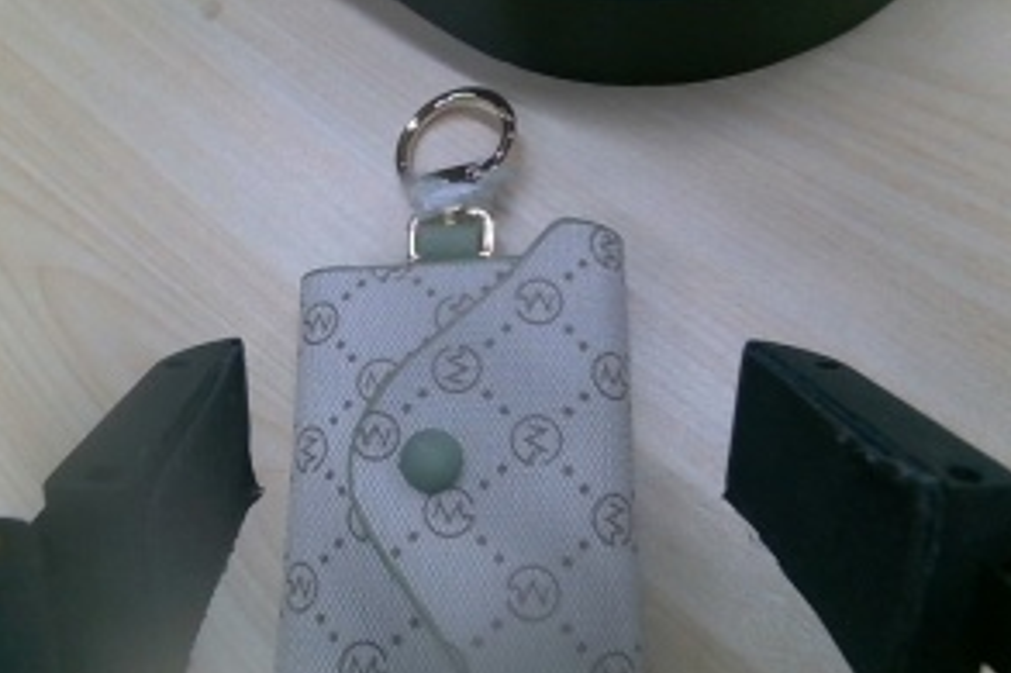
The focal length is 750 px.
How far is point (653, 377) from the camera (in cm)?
15.0
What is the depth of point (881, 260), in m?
0.146
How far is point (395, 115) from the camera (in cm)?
17.9
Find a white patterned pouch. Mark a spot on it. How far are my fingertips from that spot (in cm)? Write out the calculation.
Where the fingertips would meet: pixel (482, 384), depth ≈ 11.2 cm
White patterned pouch: pixel (464, 640), depth ≈ 11.7 cm
Ahead = object depth - fingertip depth = 11.7 - 11.2 = 0.5 cm
Right of the fingertips ≈ -0.2 cm
Down from the fingertips ≈ 4.0 cm
Straight-line distance = √(ahead² + right² + down²) = √(0.5² + (-0.2)² + 4.0²) = 4.0 cm
